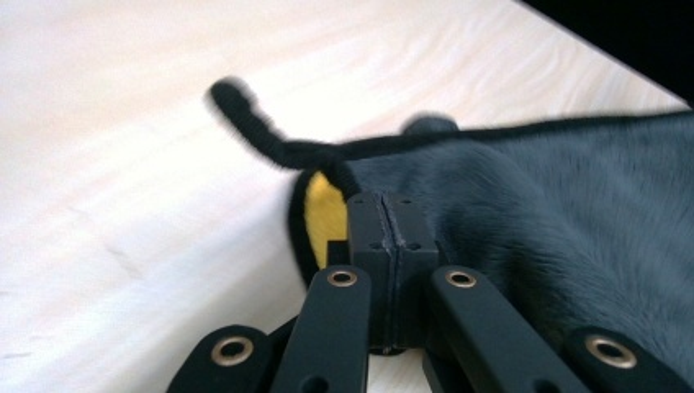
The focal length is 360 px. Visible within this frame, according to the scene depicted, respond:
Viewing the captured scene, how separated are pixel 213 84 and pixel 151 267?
0.389 ft

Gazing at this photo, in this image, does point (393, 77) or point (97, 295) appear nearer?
point (97, 295)

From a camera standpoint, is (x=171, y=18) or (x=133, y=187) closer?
(x=133, y=187)

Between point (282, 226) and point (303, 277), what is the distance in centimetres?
2.9

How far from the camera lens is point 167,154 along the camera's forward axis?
184 millimetres

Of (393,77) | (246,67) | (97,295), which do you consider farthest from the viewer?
(393,77)

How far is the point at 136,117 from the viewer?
0.634 ft

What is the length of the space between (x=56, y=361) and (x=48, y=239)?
0.050m

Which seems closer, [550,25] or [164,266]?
[164,266]

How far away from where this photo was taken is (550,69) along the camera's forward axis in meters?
0.368

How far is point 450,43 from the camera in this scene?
343 mm

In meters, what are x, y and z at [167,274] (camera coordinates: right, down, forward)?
(-0.076, 0.033, 0.149)

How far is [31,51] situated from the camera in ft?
0.662

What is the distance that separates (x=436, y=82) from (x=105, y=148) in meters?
0.238

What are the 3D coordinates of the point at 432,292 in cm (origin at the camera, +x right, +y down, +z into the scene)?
(1.7, 1.9, 7.0)

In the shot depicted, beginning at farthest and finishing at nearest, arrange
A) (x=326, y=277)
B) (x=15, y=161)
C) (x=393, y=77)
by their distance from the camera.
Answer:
(x=393, y=77) > (x=15, y=161) > (x=326, y=277)

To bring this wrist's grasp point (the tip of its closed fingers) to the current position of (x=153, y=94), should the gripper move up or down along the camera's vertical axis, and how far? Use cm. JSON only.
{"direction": "up", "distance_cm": 6.8}

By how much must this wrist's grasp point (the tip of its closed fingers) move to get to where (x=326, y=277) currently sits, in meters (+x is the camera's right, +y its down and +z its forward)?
(-0.014, 0.009, -0.043)

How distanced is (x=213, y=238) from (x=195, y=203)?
2.1 cm

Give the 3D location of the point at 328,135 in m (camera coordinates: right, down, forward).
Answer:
(-0.012, -0.039, 0.224)

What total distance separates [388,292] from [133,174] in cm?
15.1

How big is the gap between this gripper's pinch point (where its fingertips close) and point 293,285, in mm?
67

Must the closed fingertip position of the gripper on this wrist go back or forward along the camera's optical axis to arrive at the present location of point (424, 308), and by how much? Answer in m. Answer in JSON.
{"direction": "back", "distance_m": 0.036}

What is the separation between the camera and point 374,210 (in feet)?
0.308

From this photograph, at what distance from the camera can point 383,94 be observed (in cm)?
26.5

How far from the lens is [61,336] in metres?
0.127

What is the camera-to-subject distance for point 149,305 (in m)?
0.140
